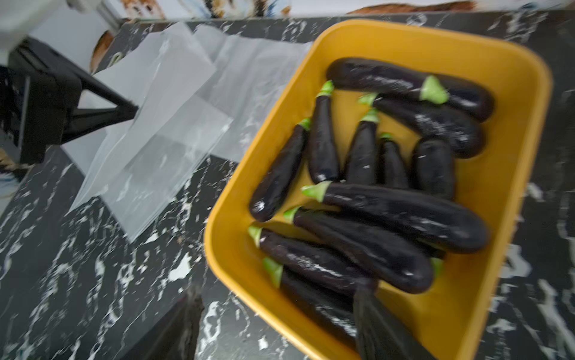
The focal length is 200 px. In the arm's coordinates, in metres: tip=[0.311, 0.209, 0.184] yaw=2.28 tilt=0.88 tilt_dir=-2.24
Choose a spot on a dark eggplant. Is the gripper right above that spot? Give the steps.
Dark eggplant: at (388, 255)
Where the gripper would land: (309, 283)
Gap right in the picture ≈ 0.076 m
Gap up in the picture ≈ 0.023 m
Picture right, in the arm's axes = (cos(yaw), sin(yaw)) = (cos(2.28), sin(2.28)) = (-0.651, 0.759)
Picture up, in the arm's axes = (-sin(yaw), cos(yaw)) = (-0.759, -0.651)
Move = gap right × picture right + gap up × picture up = 0.076 × (-0.651, 0.759) + 0.023 × (-0.759, -0.651) = (-0.067, 0.043) m
New position = tip + move = (0.311, 0.209) + (-0.067, 0.043) = (0.244, 0.252) m
Distance to move = √((-0.067)² + 0.043²) = 0.080 m
Lined up (within 0.02 m)? 0.080 ≥ 0.02, so no
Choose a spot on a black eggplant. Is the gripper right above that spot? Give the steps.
Black eggplant: at (272, 190)
Where the gripper would land: (309, 283)
Gap right in the picture ≈ -0.040 m
Gap up in the picture ≈ 0.100 m
Picture right, in the arm's axes = (cos(yaw), sin(yaw)) = (cos(2.28), sin(2.28)) = (-0.651, 0.759)
Picture up, in the arm's axes = (-sin(yaw), cos(yaw)) = (-0.759, -0.651)
Move = gap right × picture right + gap up × picture up = -0.040 × (-0.651, 0.759) + 0.100 × (-0.759, -0.651) = (-0.050, -0.095) m
New position = tip + move = (0.311, 0.209) + (-0.050, -0.095) = (0.261, 0.114) m
Distance to move = √((-0.050)² + (-0.095)²) = 0.107 m
Lined up (within 0.02 m)? 0.107 ≥ 0.02, so no
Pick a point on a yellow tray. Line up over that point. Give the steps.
Yellow tray: at (444, 315)
Where the gripper would land: (309, 283)
Gap right in the picture ≈ 0.121 m
Gap up in the picture ≈ -0.022 m
Picture right, in the arm's axes = (cos(yaw), sin(yaw)) = (cos(2.28), sin(2.28)) = (-0.651, 0.759)
Picture up, in the arm's axes = (-sin(yaw), cos(yaw)) = (-0.759, -0.651)
Move = gap right × picture right + gap up × picture up = 0.121 × (-0.651, 0.759) + (-0.022) × (-0.759, -0.651) = (-0.062, 0.106) m
New position = tip + move = (0.311, 0.209) + (-0.062, 0.106) = (0.249, 0.315) m
Distance to move = √((-0.062)² + 0.106²) = 0.123 m
Lined up already (within 0.02 m)? 0.123 ≥ 0.02, so no
